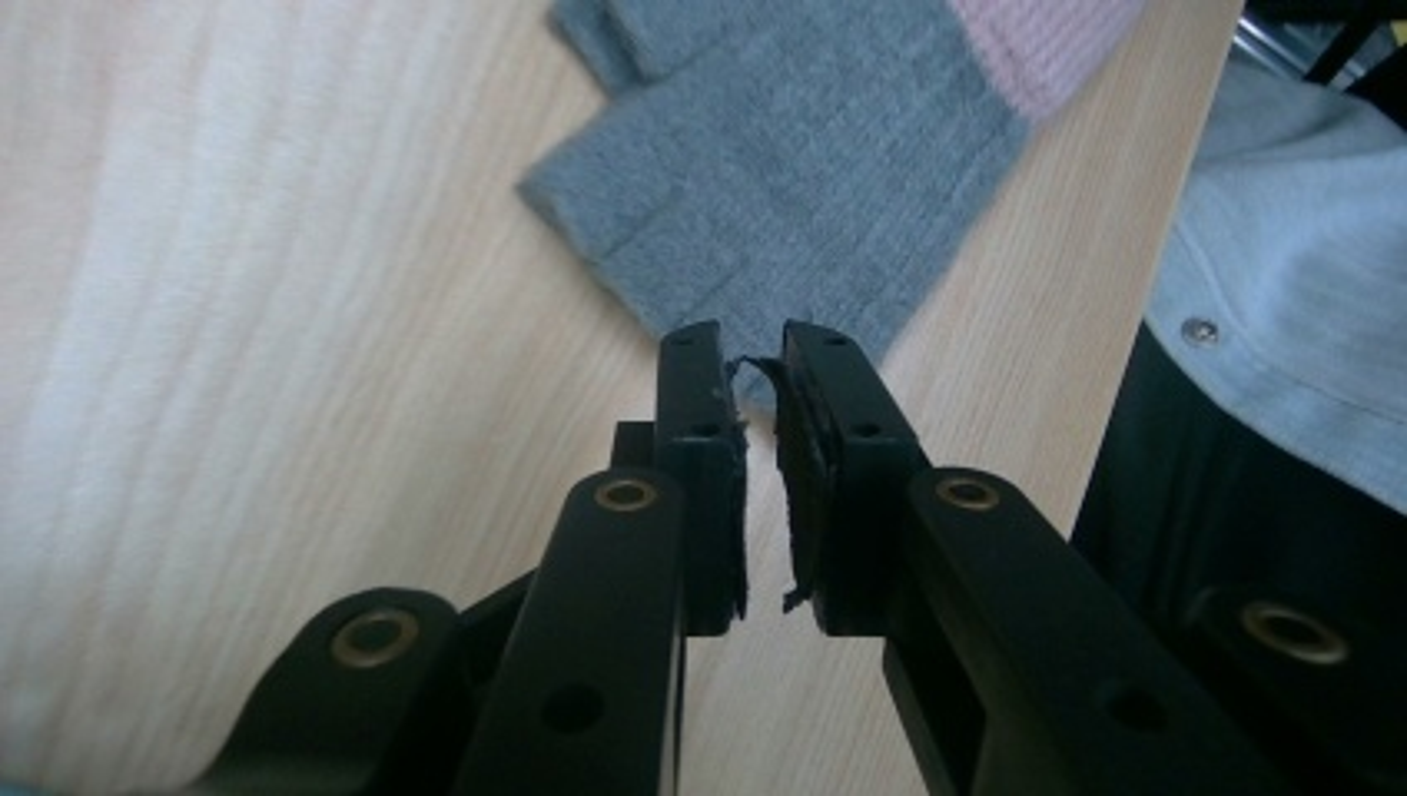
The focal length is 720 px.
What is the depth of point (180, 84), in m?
0.152
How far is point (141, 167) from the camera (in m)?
0.149
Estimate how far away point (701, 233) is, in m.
0.177
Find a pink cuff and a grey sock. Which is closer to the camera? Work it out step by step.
Pink cuff: pixel (1043, 41), depth ≈ 20.7 cm
Grey sock: pixel (764, 197), depth ≈ 18.2 cm
Compare the depths: 18.2 < 20.7
Answer: grey sock
